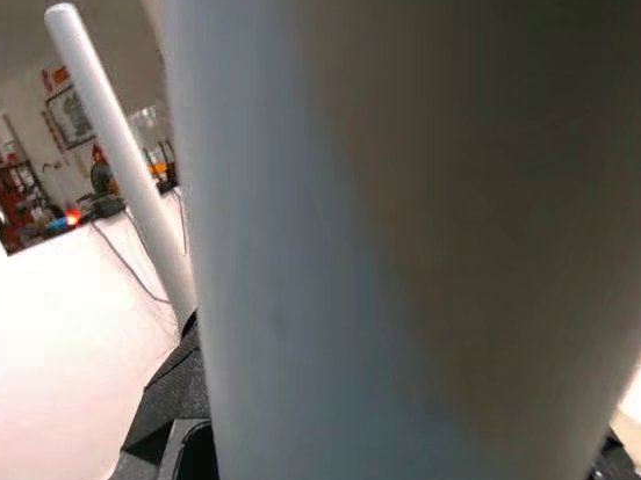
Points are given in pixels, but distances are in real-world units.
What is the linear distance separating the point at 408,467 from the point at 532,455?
1.6 centimetres

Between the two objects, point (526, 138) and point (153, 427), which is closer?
point (526, 138)

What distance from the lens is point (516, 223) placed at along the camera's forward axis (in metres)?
0.049

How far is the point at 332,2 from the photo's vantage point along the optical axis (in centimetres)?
4.5

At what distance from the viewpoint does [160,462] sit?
0.215 ft

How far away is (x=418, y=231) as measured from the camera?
0.163 ft

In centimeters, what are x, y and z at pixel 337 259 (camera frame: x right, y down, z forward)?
(0.2, 0.2, 5.1)

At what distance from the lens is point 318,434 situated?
0.060 metres

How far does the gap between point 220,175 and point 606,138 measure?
1.59 inches

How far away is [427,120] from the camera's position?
0.046m

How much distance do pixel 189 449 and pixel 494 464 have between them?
0.136ft

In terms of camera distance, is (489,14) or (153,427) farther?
(153,427)

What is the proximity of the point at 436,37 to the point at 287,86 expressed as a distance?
0.049ft

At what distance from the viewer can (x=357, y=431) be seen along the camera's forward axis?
59mm

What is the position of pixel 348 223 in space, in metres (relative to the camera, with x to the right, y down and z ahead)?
(0.003, -0.002, 0.050)

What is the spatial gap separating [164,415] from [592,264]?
0.203 feet

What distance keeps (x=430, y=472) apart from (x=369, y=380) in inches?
0.65

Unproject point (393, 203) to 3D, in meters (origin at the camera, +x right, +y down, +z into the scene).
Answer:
(0.007, -0.004, 0.049)

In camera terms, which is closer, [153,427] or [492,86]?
[492,86]

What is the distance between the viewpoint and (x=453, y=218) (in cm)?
4.9

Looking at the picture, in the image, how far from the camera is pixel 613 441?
6.9cm
